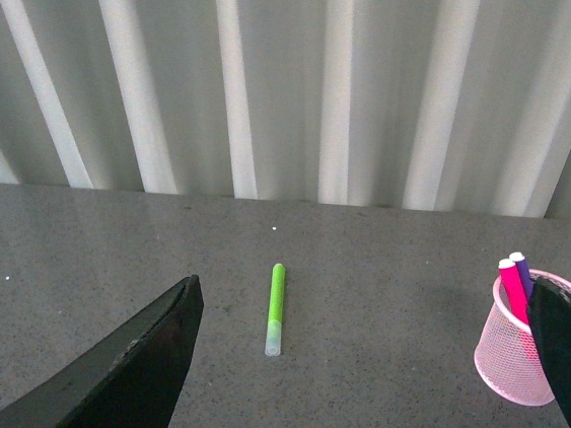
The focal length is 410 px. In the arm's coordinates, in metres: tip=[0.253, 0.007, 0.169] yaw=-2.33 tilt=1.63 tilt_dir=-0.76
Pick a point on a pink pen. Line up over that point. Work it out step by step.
Pink pen: pixel (512, 288)
Going straight down, the gripper lands: below the picture
Offset right in the picture: about 0.170 m
Offset up in the picture: about 0.216 m
Picture right, in the arm's axes = (cos(yaw), sin(yaw)) = (cos(-2.33), sin(-2.33)) = (-0.688, -0.725)
Picture up, in the arm's axes = (-sin(yaw), cos(yaw)) = (0.725, -0.688)
Move = offset right * picture right + offset up * picture up = 0.170 * (-0.688, -0.725) + 0.216 * (0.725, -0.688) = (0.040, -0.272) m
Goal = tip + move = (0.253, 0.007) + (0.040, -0.272) = (0.293, -0.265) m
Length of the move = sqrt(0.040^2 + (-0.272)^2) = 0.275 m
Lined up to begin with (within 0.02 m)? 0.275 >= 0.02, so no
